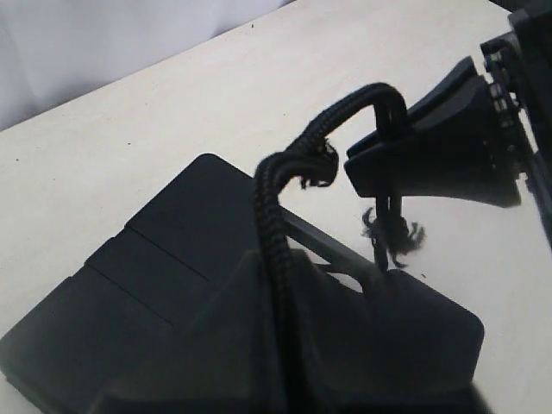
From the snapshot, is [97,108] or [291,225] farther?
[97,108]

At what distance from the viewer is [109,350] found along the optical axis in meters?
0.27

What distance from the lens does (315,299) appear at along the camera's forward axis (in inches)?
3.41

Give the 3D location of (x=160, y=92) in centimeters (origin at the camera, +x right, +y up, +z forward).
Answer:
(-13.9, 11.6, 52.2)

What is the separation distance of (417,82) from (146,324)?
0.50 m

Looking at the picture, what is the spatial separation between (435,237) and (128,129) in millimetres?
353

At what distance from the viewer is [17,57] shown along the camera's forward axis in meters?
0.41

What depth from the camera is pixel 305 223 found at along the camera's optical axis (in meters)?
0.38

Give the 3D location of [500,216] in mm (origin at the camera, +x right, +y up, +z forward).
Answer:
(253, -33, 479)

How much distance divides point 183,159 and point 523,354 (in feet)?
1.23

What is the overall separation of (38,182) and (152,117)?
0.457ft

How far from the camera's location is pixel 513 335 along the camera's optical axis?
39.1cm

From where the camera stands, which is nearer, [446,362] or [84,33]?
[446,362]

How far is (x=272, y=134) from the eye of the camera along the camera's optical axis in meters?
0.50

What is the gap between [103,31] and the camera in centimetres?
46.8

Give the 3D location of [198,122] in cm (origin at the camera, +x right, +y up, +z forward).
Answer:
(-8.9, 7.7, 49.9)

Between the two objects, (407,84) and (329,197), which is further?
(407,84)

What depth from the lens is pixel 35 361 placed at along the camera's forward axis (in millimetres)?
257

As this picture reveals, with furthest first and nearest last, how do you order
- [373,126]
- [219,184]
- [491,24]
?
1. [491,24]
2. [373,126]
3. [219,184]

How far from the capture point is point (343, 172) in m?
0.48

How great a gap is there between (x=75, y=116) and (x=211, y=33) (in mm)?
234

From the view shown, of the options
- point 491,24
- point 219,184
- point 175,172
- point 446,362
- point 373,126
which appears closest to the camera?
point 446,362

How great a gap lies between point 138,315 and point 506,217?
0.41m
